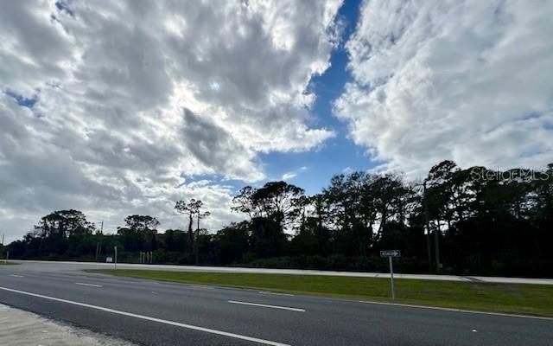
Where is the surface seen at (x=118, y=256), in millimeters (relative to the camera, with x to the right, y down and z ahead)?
(-35773, 18916, 79812)

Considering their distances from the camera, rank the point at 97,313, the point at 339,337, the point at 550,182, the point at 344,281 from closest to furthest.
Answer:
the point at 339,337 < the point at 97,313 < the point at 344,281 < the point at 550,182

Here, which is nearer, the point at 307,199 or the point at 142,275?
the point at 142,275

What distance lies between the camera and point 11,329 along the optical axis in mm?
7184

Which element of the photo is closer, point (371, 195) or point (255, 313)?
point (255, 313)

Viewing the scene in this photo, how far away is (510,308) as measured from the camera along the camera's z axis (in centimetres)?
1205

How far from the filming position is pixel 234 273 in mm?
31438

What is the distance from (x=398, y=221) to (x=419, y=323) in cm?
5100

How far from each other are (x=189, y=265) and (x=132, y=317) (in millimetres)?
39943

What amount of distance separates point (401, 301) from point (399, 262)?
29.1m

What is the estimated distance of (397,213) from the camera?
186 feet

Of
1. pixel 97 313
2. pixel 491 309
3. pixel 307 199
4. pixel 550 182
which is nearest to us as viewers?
pixel 97 313

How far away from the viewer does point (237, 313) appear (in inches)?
372

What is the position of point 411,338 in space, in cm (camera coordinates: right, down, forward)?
(262, 320, 680)

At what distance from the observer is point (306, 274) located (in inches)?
1146

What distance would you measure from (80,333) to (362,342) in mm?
5496

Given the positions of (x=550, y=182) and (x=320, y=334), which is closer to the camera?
(x=320, y=334)

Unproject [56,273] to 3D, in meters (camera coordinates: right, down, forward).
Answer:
(-17.91, 8.20, 28.66)

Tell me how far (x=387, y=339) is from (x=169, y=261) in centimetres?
6371

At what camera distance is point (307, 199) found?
68.2 meters

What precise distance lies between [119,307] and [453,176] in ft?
175

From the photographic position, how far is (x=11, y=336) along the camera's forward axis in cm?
661

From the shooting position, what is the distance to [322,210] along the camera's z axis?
64062 mm
